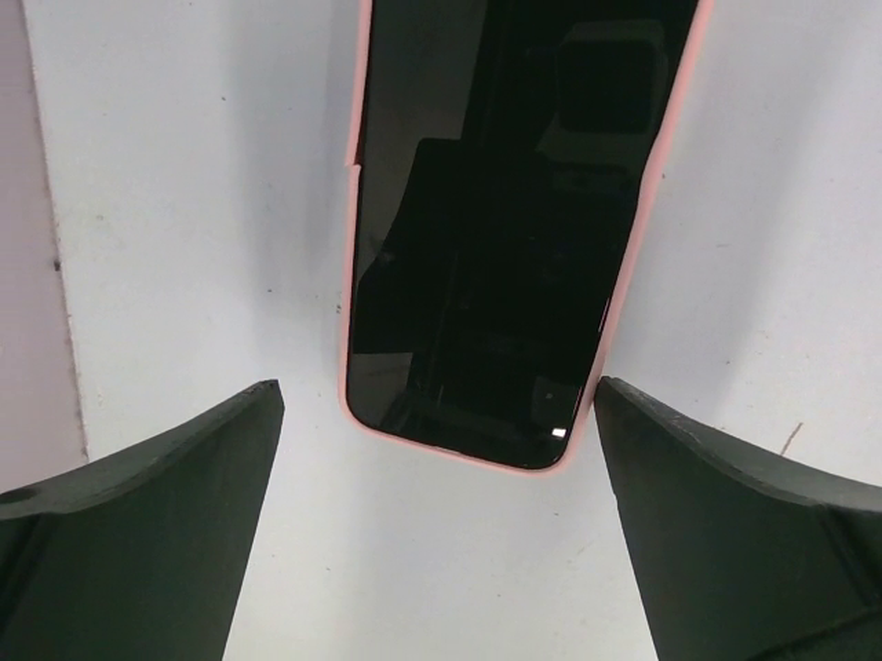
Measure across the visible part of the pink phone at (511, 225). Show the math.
Real size ~ 7.5 cm
Edges: (350, 210), (639, 237)
Size in pixels = sqrt((639 - 350)**2 + (237 - 210)**2) = 290 px
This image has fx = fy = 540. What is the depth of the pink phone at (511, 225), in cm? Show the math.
Depth = focal length * real size / size in pixels = 540 * 7.5 / 290 = 14.0 cm
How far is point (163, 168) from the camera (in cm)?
16.0
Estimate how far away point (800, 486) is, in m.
0.08
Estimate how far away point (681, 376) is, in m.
0.15
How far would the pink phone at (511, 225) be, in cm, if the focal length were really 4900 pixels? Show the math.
Depth = focal length * real size / size in pixels = 4900 * 7.5 / 290 = 126.7 cm
